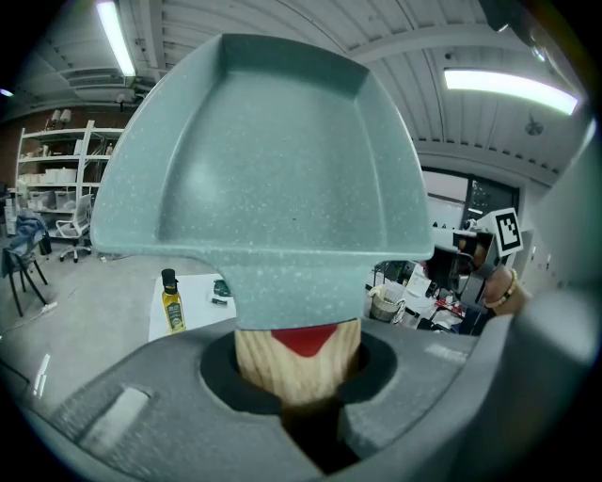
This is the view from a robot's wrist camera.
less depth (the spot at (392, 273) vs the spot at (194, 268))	The spot at (194, 268)
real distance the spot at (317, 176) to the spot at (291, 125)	0.06 metres
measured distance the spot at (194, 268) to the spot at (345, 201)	2.39 metres
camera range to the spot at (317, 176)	0.12 metres
